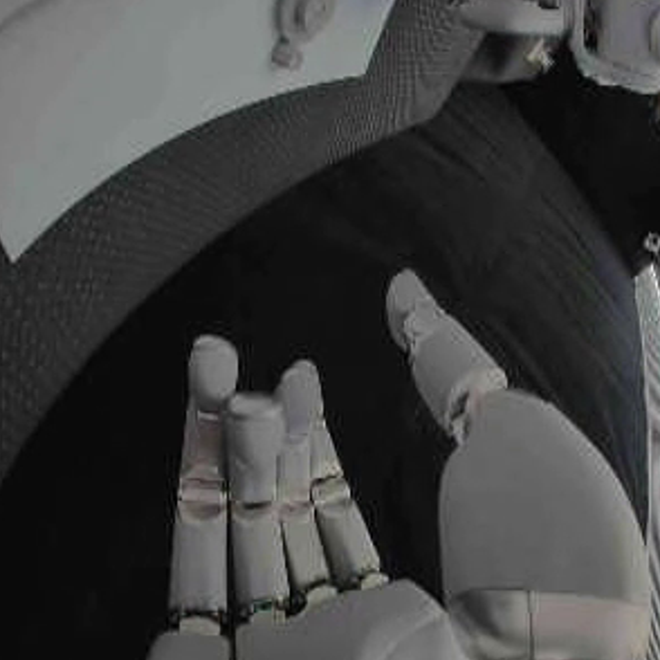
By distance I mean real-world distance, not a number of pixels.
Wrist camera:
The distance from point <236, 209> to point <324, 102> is 0.15 m.
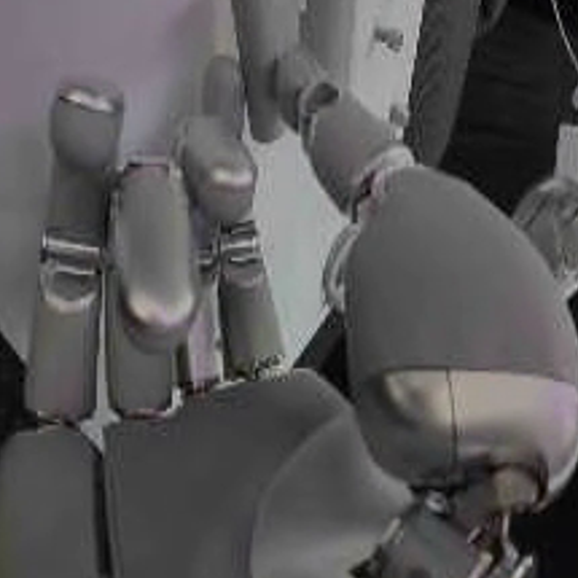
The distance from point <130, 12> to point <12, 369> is 0.12 m.
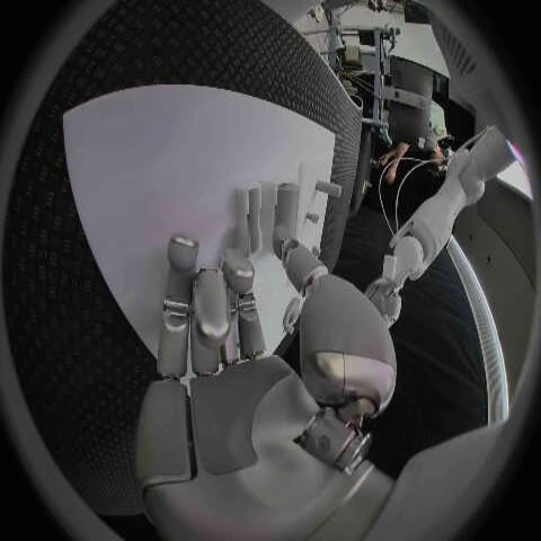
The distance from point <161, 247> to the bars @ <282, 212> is 0.11 m.
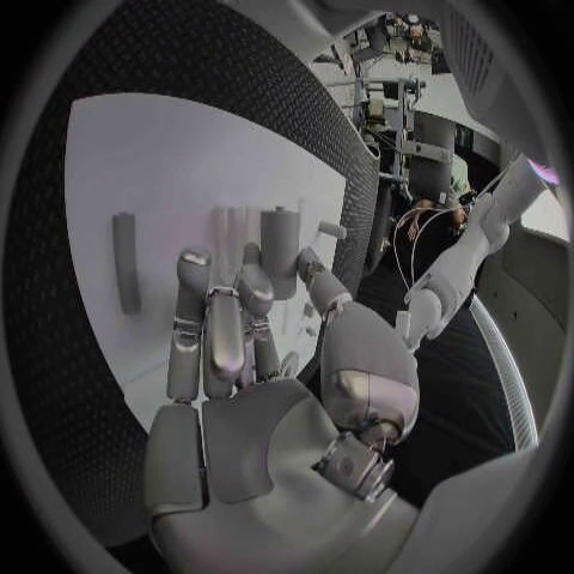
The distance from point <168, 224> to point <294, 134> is 0.16 m.
